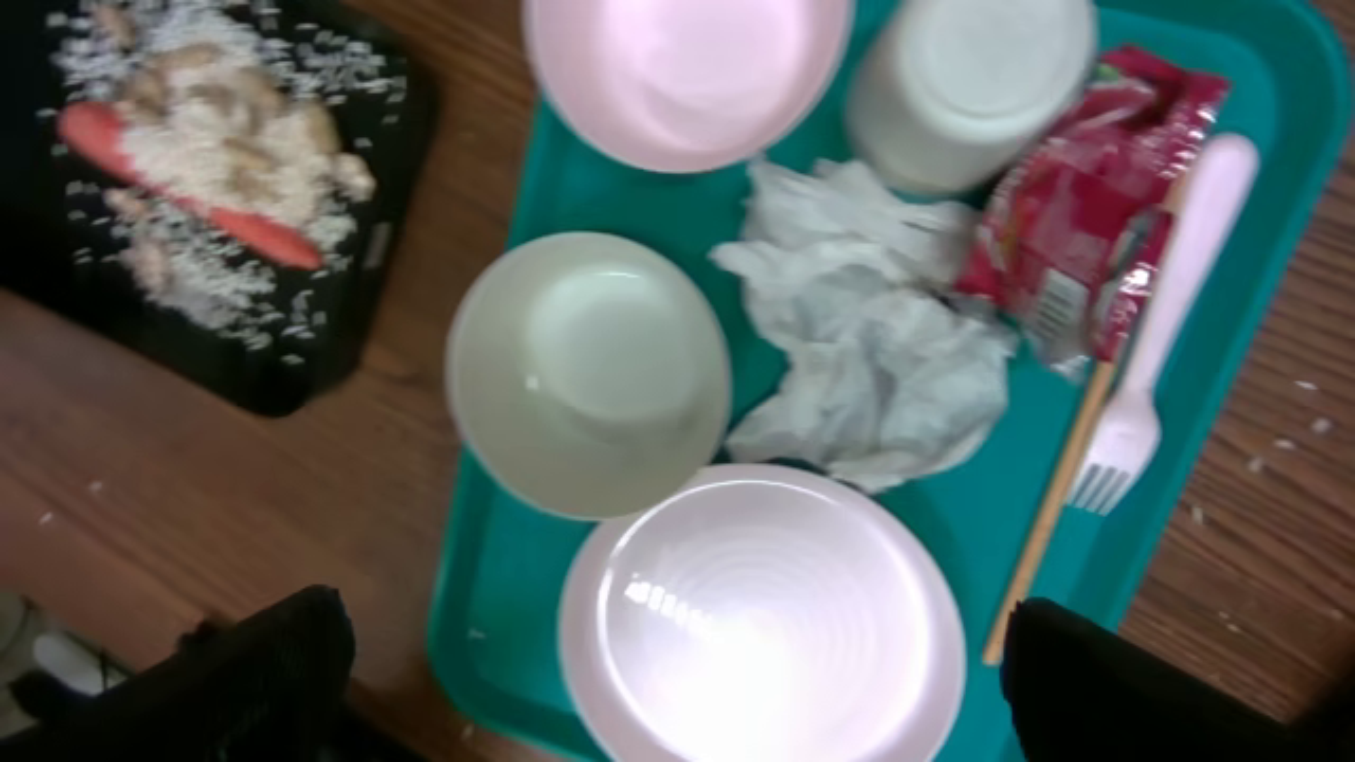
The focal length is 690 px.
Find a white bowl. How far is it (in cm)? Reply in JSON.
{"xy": [585, 341], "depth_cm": 31.7}
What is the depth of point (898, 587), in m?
0.315
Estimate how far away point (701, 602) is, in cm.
33.7
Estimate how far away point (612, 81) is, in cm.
28.9
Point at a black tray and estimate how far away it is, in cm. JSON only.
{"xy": [92, 293], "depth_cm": 36.6}
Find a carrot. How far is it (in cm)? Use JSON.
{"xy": [92, 123], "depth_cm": 32.1}
